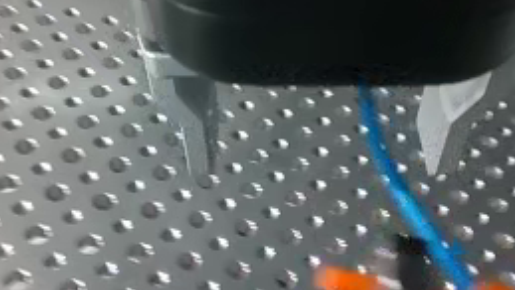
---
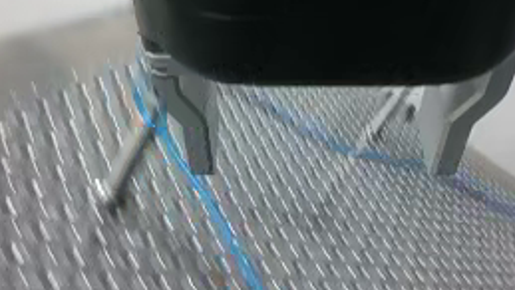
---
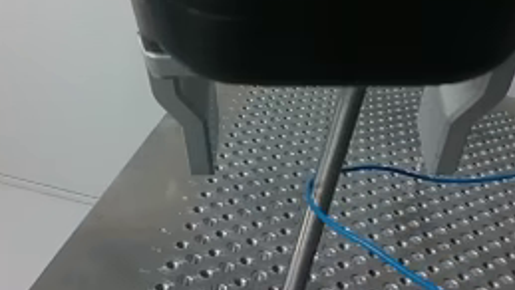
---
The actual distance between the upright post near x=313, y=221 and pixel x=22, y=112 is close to 125.2 centimetres.
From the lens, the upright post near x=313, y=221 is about 30.7 centimetres away.
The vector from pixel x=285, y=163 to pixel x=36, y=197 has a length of 116.5 centimetres.
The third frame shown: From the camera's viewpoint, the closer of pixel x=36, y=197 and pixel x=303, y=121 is pixel x=303, y=121.
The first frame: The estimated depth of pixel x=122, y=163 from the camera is 27.1 centimetres.
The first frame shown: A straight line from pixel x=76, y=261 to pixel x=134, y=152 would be 5.7 centimetres long.
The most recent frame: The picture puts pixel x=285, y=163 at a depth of 48.3 centimetres.
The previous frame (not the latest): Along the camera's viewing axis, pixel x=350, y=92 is 66.7 centimetres out.
